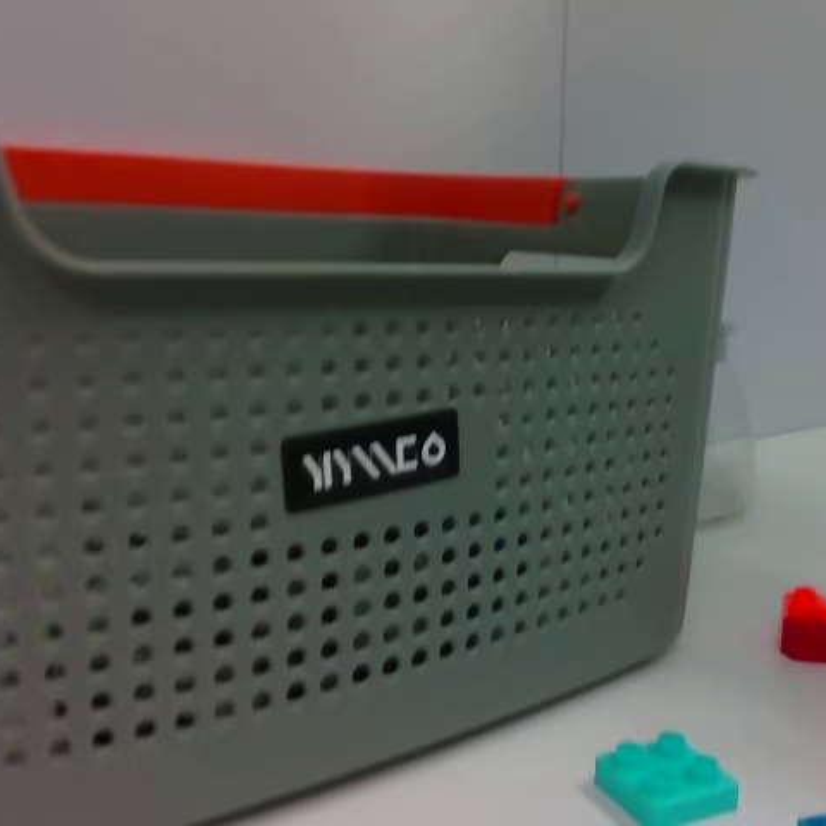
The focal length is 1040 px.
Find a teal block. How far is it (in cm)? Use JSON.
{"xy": [665, 776], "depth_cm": 31.4}
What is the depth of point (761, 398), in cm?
86.6
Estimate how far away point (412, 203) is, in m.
0.557
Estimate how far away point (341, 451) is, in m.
0.290
